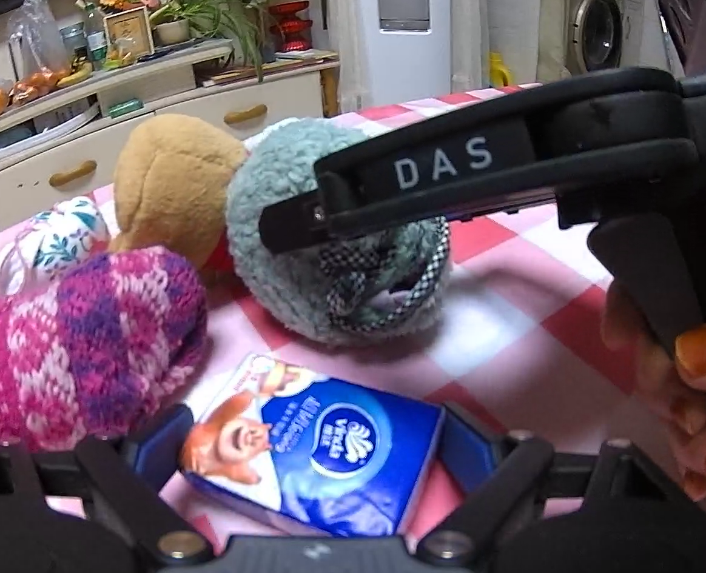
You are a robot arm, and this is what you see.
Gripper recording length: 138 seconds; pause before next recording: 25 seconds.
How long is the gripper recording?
138 seconds
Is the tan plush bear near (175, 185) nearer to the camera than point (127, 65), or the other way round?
The tan plush bear near (175, 185).
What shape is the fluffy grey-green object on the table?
It is roughly round, like a ball.
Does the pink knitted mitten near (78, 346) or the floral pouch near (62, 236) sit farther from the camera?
The floral pouch.
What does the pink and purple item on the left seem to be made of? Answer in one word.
Yarn
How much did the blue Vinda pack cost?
Can't tell from the photo.
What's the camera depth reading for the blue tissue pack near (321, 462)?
0.112 meters.
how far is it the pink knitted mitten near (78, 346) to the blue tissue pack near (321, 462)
0.084 meters.
